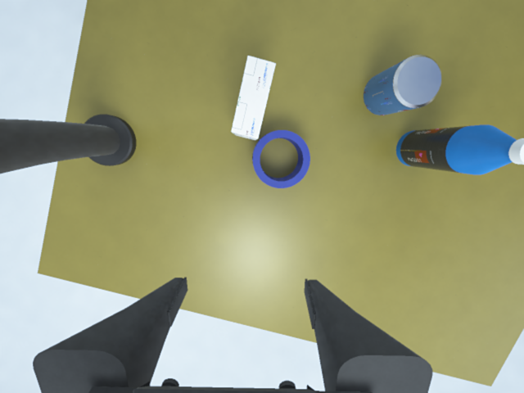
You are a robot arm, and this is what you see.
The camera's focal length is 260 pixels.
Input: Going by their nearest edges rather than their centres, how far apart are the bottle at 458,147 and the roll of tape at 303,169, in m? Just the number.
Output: 0.181
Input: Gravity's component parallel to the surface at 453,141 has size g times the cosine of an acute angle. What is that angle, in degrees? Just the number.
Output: 0
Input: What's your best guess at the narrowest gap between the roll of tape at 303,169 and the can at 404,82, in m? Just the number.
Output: 0.138
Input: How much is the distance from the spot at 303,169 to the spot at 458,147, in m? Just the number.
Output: 0.222
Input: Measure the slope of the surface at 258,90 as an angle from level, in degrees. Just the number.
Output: 0
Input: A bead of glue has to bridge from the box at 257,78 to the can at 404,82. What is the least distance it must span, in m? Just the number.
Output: 0.177
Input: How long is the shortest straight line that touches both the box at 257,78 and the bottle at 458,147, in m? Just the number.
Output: 0.270
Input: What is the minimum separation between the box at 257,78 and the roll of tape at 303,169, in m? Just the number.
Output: 0.006
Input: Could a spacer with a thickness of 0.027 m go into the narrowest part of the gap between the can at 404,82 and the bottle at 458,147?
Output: Yes.
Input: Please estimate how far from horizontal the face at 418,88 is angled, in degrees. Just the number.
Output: 0
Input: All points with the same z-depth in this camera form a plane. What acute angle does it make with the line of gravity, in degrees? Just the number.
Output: 78
